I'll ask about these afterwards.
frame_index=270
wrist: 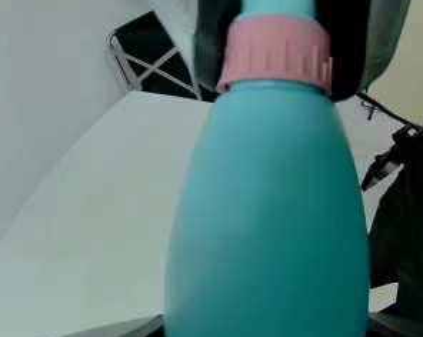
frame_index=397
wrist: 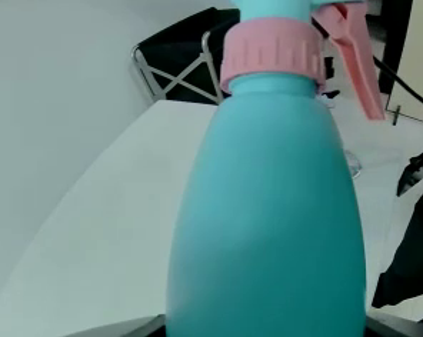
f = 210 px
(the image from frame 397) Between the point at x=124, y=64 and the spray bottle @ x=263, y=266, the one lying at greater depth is the point at x=124, y=64.
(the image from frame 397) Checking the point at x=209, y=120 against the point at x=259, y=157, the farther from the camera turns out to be the point at x=209, y=120.
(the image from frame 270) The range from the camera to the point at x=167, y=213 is 331 millimetres.
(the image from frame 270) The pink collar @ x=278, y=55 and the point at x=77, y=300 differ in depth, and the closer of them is the pink collar @ x=278, y=55.
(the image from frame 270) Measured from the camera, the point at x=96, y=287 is 281 millimetres away.
